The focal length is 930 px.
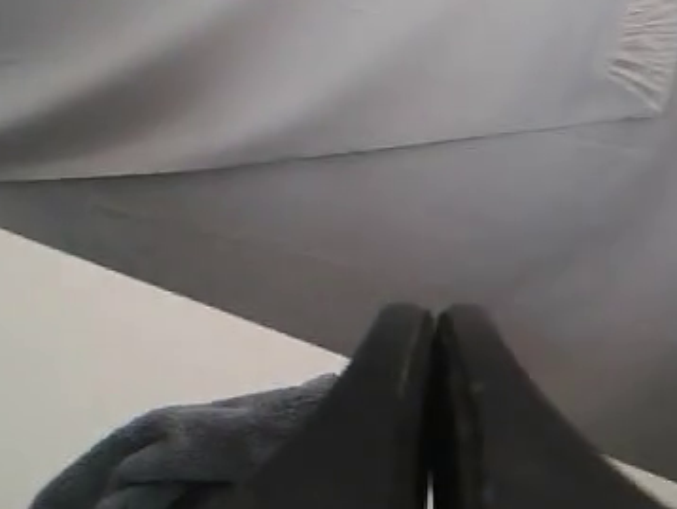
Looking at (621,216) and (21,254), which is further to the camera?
(621,216)

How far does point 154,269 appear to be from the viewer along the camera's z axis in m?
1.491

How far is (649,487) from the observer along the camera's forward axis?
0.778 metres

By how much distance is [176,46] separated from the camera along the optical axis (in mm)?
1327

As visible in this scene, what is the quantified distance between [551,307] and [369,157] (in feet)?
1.076

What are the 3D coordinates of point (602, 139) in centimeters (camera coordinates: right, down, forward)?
(34.2, -14.9, 118.0)

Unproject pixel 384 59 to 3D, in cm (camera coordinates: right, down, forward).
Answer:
(6.2, -26.4, 124.4)

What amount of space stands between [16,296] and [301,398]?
0.404 m

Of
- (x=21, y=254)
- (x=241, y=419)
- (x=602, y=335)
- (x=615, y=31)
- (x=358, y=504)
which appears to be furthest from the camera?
(x=602, y=335)

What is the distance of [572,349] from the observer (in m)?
1.295

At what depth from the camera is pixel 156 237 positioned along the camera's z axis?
4.835 feet

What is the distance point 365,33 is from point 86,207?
550mm

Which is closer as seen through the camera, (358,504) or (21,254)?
(358,504)

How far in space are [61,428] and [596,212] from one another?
2.502 ft

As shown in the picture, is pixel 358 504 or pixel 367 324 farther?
pixel 367 324

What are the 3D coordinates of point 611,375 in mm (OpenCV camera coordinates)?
(377, 167, 1284)

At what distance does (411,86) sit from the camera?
1.245m

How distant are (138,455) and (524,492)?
52.9cm

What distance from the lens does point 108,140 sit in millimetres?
1441

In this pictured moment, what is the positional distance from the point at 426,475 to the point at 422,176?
1.194 metres

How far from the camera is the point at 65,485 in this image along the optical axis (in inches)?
23.36

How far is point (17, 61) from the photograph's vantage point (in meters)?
1.408

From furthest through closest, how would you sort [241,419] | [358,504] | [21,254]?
[21,254] → [241,419] → [358,504]
